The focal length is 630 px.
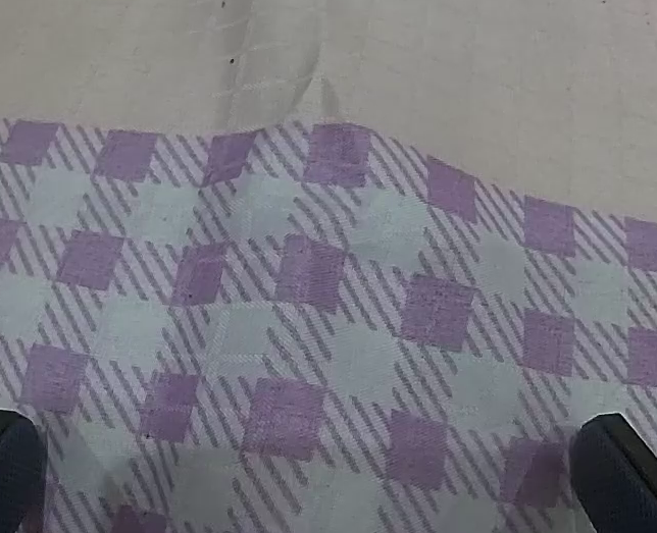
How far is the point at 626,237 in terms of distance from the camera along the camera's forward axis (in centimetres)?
13.1

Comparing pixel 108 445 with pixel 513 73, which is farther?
pixel 513 73

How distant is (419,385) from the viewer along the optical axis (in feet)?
0.364

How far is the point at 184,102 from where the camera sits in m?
0.139

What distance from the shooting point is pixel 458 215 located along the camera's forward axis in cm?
12.4

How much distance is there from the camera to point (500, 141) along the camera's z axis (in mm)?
138

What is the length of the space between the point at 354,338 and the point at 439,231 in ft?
0.091

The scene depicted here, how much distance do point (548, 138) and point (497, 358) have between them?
2.21 inches

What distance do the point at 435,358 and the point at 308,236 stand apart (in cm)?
3.2

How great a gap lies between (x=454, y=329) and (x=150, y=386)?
59mm

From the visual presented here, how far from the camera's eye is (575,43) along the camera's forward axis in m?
0.152

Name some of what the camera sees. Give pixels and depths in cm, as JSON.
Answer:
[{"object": "worktop", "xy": [406, 259], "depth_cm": 11.7}]

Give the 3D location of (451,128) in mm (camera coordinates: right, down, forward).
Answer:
(28, -31, 138)

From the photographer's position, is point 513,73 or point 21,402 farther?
point 513,73

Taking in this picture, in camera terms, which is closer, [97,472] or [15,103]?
[97,472]

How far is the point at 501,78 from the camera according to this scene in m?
0.145

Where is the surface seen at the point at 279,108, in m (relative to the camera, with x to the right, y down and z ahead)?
(-0.010, -0.033, 0.130)

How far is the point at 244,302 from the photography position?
11.3 cm
